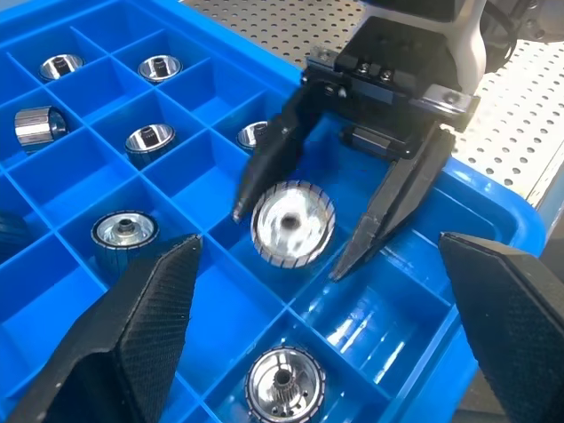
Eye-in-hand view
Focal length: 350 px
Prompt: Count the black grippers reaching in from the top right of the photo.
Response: There is one black gripper reaching in from the top right.

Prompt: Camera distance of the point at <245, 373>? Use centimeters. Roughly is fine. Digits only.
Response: 16

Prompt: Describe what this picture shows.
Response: A black two-fingered robot gripper is over a blue tray divided into square compartments, several of which hold small, round, shiny metallic parts, with two dark fingers in the foreground and a perforated white surface behind.

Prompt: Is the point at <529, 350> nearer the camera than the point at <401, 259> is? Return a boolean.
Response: true

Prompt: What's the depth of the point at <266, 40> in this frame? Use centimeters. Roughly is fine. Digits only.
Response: 37

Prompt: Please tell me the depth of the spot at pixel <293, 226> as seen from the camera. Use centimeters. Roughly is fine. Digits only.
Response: 16

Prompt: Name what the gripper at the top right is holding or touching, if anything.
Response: A round, shiny silver part

